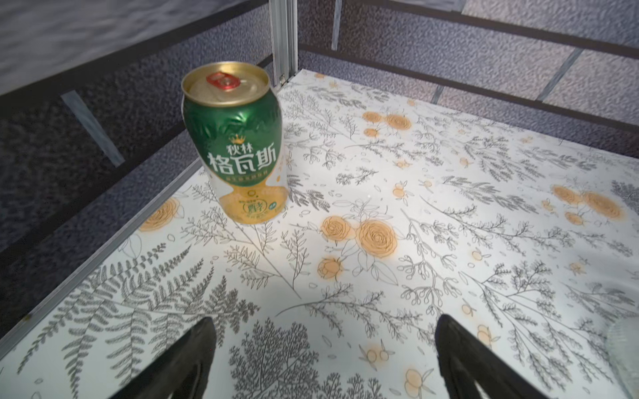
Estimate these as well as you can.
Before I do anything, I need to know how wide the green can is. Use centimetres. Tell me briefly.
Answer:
Something like 5.9 cm.
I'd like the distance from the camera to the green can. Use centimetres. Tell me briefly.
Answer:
14.1 cm.
